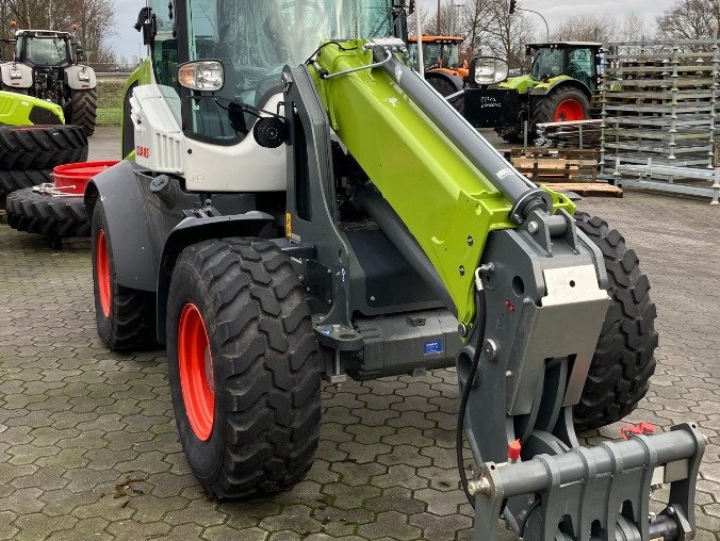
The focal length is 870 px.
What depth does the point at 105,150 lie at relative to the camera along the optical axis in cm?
1970

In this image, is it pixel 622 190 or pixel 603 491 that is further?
pixel 622 190

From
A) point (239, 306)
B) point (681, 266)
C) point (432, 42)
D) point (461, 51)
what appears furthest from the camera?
point (461, 51)

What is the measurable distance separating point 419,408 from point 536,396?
198cm

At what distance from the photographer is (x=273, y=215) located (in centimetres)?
444

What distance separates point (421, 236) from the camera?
11.1 feet

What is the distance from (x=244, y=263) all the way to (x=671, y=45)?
12760mm

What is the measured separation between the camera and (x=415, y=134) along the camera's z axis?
3401 millimetres

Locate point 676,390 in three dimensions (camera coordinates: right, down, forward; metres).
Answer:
(1.86, 0.70, 5.26)

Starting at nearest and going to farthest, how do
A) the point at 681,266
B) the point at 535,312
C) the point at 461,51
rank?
the point at 535,312, the point at 681,266, the point at 461,51

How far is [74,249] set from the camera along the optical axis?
9.20 metres

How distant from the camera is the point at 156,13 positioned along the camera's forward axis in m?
4.74

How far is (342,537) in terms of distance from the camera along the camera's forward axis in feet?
11.8

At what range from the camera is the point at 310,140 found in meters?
3.83

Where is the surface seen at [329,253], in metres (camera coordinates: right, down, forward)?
(-0.13, -0.07, 3.83)

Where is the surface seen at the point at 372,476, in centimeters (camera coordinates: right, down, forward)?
(5, 95, 411)

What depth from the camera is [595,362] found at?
4.09 metres

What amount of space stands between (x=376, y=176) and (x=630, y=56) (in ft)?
41.7

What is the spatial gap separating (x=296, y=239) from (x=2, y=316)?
3.54m

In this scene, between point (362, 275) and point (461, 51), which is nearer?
point (362, 275)

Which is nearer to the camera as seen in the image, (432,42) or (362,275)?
(362,275)

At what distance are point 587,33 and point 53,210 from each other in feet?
203

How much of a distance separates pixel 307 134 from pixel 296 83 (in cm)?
26
